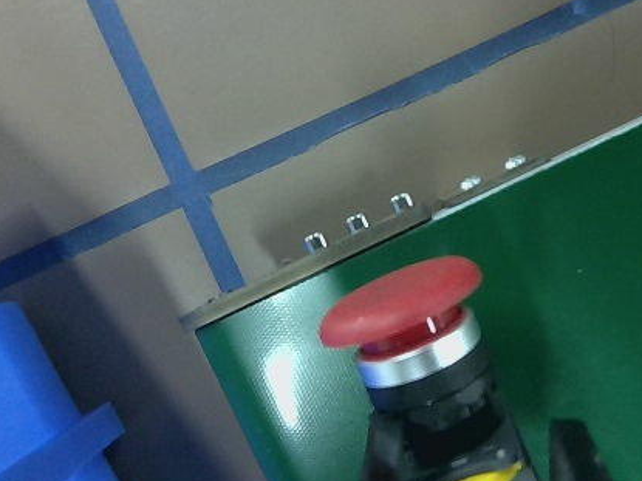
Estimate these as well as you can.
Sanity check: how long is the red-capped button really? 1.5 inches.
